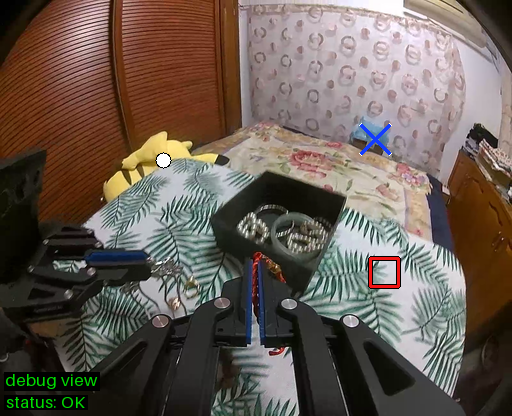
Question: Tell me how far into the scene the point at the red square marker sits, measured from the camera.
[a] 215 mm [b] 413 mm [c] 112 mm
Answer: a

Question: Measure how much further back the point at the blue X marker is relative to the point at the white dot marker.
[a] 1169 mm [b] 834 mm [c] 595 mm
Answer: b

